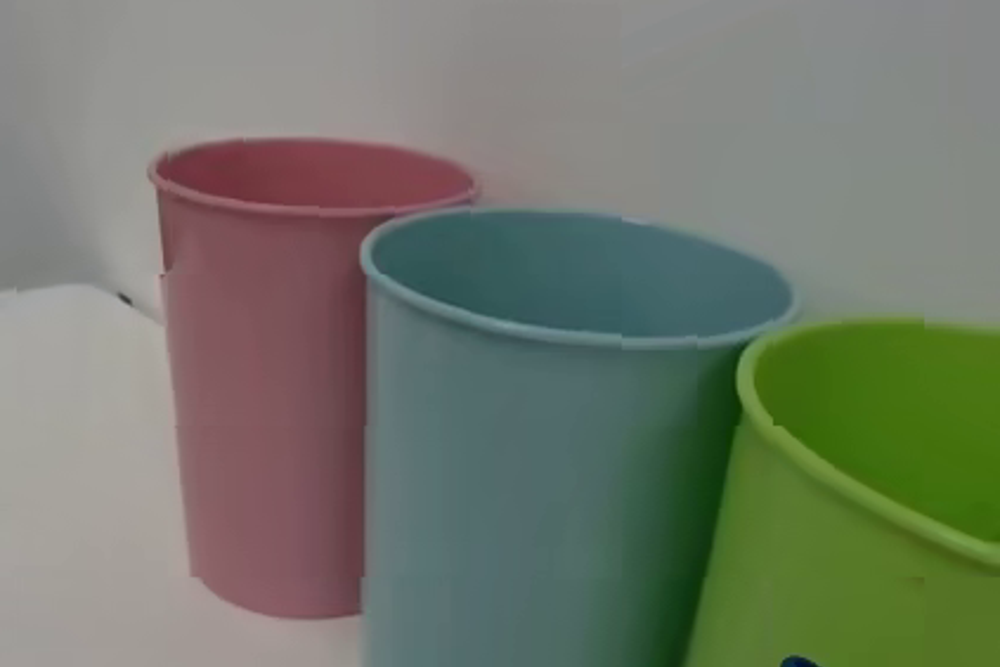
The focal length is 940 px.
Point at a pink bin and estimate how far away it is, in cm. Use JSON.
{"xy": [265, 292], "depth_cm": 41.0}
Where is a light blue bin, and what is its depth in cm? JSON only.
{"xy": [549, 450], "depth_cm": 30.3}
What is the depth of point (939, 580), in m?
0.199
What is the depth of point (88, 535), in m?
0.563
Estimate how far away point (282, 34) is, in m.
0.609
